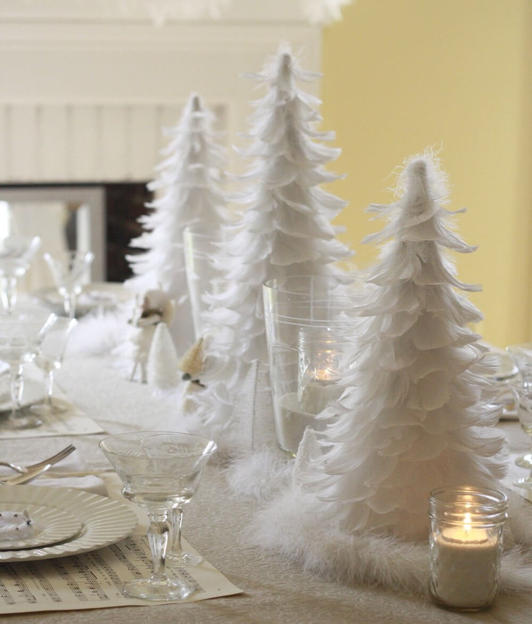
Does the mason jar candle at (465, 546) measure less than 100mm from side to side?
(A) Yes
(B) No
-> (A)
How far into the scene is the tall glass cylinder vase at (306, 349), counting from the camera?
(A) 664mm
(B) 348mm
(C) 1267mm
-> (C)
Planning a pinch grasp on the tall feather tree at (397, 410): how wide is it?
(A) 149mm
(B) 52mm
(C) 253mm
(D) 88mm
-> (A)
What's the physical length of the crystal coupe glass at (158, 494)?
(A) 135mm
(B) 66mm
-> (A)
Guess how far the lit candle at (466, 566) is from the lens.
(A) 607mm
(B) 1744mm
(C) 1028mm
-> (C)
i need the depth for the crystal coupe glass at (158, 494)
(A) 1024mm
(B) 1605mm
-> (A)
